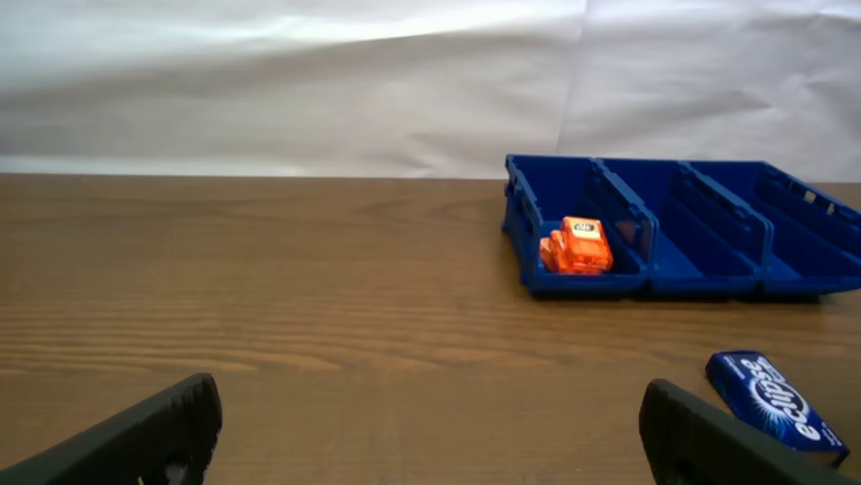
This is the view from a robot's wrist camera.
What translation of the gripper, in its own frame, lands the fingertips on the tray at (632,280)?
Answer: 0.164 m right, 0.120 m down, 0.257 m forward.
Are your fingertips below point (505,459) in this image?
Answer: No.
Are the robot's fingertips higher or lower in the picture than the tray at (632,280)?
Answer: Lower.
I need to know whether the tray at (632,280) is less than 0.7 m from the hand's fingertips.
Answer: Yes.
